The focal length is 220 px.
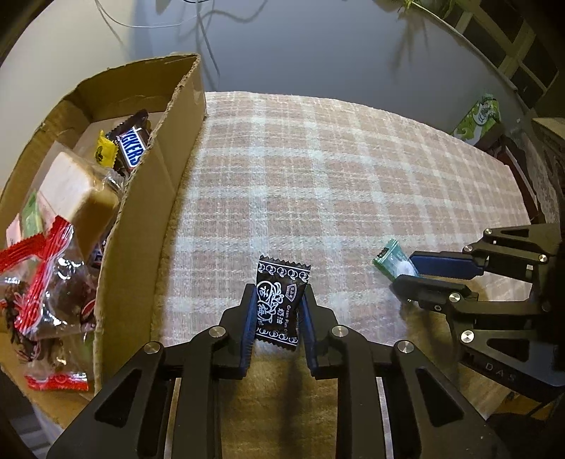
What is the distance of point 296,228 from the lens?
0.469ft

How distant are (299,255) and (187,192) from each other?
89mm

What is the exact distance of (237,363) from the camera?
0.067 meters

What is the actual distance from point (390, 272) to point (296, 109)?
170mm

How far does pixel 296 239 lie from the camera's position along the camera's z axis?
5.52 inches

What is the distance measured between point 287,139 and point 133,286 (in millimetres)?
156

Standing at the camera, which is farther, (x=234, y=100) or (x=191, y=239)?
(x=234, y=100)

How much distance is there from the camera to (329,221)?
0.148 metres

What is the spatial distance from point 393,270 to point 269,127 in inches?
6.01

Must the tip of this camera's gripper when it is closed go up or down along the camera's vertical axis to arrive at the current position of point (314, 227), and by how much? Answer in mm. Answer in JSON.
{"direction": "up", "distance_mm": 40}

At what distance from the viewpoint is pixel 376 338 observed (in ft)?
0.398

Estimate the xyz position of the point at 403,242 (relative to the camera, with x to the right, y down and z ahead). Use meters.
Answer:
(0.097, 0.005, 0.150)

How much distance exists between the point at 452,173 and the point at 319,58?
48.6cm

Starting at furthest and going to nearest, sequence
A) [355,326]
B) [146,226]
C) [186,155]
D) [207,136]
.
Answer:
[207,136] > [186,155] > [355,326] > [146,226]

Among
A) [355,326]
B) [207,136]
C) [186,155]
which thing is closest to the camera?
[355,326]

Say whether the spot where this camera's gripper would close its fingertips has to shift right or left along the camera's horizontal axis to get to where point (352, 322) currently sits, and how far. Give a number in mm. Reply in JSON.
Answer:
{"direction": "right", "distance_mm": 47}

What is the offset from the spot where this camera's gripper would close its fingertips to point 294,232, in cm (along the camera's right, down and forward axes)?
(1.1, -3.7, 1.1)

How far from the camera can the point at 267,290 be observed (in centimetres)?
11.1

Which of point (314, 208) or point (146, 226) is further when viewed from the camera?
point (314, 208)

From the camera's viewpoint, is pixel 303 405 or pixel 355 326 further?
pixel 355 326

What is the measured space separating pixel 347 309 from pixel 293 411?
0.074 meters

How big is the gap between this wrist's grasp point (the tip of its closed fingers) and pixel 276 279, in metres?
0.023

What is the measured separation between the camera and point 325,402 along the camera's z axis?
10.2cm

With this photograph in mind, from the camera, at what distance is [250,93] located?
0.194m

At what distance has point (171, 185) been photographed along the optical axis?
0.406 feet

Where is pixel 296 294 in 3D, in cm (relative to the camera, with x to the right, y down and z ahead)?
(0.9, 3.0, 10.9)

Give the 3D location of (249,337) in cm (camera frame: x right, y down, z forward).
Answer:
(-1.2, 4.3, 8.3)
